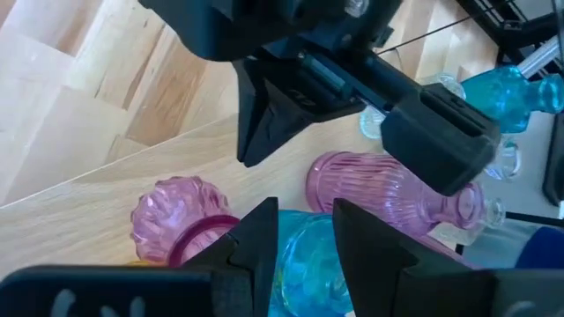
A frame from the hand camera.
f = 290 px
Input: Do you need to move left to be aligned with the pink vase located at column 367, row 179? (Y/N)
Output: N
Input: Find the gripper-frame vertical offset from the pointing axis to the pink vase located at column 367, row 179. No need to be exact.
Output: 3 cm down
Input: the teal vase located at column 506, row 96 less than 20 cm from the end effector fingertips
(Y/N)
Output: N
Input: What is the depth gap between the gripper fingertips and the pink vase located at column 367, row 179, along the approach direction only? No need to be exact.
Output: 9 cm
